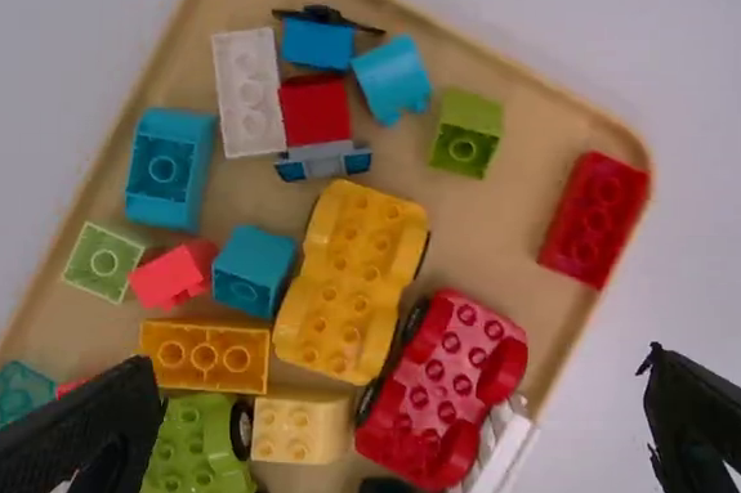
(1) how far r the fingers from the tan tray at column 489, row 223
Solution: From the fingertips, the distance to the tan tray comes to 7.4 in.
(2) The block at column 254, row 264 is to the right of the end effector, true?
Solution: no
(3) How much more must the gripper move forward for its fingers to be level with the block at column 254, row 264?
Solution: Ignoring sideways offset, the block at column 254, row 264 is ahead of the fingertips along the approach axis by 5.3 in.
